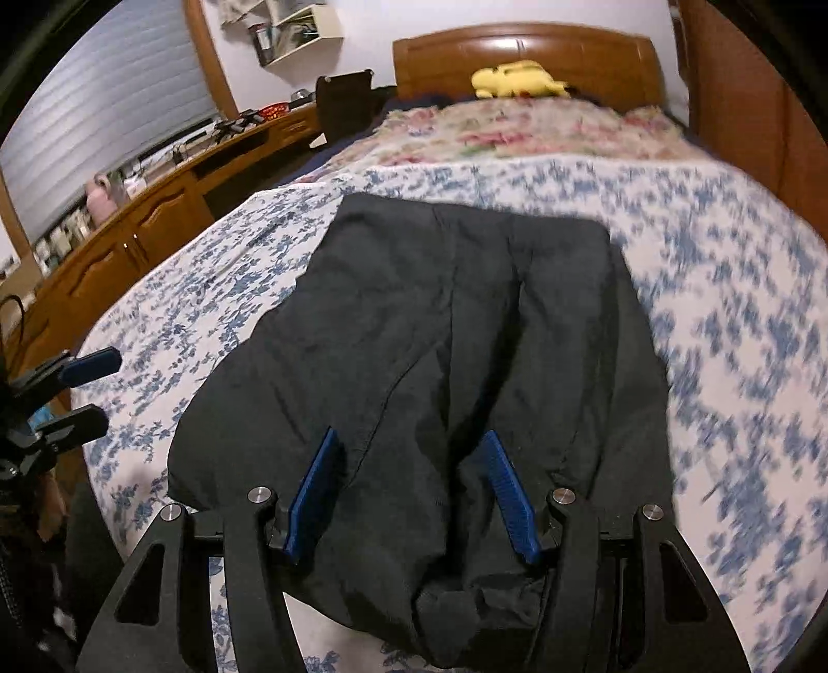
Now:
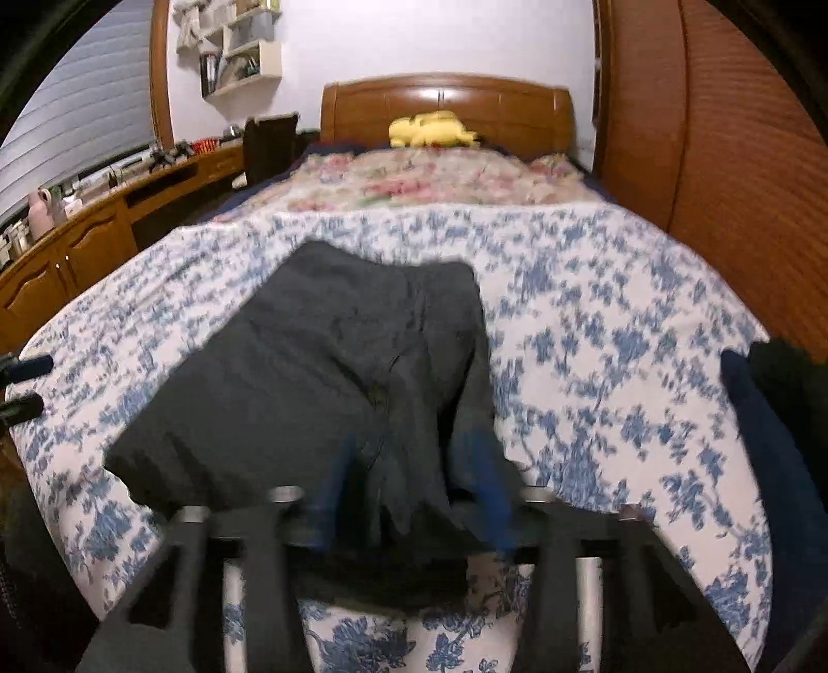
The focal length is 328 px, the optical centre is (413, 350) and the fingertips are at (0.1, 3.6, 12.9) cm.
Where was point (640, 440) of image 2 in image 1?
[797, 456]
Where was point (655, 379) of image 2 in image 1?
[806, 382]
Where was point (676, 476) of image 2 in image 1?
[818, 499]
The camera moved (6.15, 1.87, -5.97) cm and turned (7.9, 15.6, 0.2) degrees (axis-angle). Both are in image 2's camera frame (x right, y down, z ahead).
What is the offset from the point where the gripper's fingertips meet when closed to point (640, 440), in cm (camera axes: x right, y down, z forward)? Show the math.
Match in image 1: (797, 456)
Lens distortion: too large to triangulate
Depth by eye ≈ 20.1 cm
Right of the camera ≈ 17.6 cm
Down from the camera ≈ 6.9 cm
Offset = (right, down, depth) - fingertips = (17.6, 6.9, 20.1) - (0.1, 3.6, 12.9) = (17.5, 3.3, 7.2) cm
If I closed now, would that point be between the fingertips? no
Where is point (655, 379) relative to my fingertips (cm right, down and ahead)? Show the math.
Match in image 1: (806, 382)
Lens distortion: too large to triangulate
Depth by eye ≈ 24.6 cm
Right of the camera ≈ 23.0 cm
Down from the camera ≈ 2.7 cm
Offset = (right, down, depth) - fingertips = (23.0, 2.7, 24.6) - (0.1, 3.6, 12.9) = (22.9, -0.9, 11.7) cm
If I closed now, would that point be between the fingertips? no
